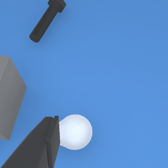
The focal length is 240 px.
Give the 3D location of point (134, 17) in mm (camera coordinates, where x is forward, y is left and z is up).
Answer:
(239, -49, 65)

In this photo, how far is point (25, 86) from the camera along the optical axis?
8.05 inches

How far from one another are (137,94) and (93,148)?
0.06m

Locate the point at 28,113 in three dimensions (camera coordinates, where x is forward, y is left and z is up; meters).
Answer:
(0.198, 0.044, -0.023)

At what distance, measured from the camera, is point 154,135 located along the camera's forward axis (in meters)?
0.18

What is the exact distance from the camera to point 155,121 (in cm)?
19.0

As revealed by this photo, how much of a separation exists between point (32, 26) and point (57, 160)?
12.9 centimetres

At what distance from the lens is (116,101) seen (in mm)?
199

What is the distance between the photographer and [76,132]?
0.16 metres

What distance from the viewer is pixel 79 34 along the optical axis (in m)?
0.23

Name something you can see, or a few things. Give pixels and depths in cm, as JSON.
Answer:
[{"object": "bulb", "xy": [75, 132], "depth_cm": 16.4}, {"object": "bolt", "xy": [47, 19], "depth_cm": 22.8}]

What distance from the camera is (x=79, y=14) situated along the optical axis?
9.59 inches

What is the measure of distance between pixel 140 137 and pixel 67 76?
79mm

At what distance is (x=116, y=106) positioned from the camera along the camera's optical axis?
0.20 metres
